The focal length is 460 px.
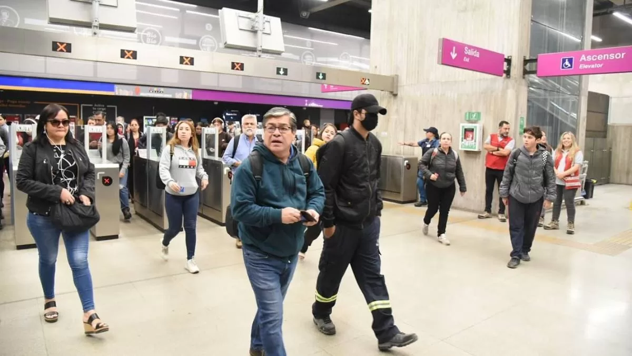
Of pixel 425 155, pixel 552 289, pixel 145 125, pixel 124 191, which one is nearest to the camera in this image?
pixel 552 289

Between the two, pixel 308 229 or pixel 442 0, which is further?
pixel 442 0

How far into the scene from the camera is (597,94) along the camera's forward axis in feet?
45.5

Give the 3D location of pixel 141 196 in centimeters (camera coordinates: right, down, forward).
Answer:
(-284, 30, 741)

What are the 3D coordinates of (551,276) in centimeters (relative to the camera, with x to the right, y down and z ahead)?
(244, 102, 471)

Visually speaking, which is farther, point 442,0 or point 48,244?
point 442,0

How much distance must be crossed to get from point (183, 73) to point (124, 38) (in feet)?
6.40

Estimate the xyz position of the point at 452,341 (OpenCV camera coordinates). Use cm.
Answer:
(95, 114, 318)

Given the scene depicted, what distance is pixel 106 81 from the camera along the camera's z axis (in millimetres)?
13188

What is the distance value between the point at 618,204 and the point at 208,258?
30.1 ft

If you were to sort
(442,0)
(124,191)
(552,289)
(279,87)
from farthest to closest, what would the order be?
(279,87), (442,0), (124,191), (552,289)

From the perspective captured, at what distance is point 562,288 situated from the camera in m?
4.34

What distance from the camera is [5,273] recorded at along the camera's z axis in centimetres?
440

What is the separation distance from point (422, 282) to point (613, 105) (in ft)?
45.9

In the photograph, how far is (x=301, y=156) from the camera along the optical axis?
8.07 feet

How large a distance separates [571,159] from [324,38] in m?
12.9

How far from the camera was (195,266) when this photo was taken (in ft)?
15.0

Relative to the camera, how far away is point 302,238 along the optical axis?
2363mm

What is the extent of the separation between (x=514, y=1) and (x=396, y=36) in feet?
8.71

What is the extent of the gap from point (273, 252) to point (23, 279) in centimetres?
328

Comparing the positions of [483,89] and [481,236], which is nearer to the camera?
[481,236]

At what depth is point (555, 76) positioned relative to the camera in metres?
7.07

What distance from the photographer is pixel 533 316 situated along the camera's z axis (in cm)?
365
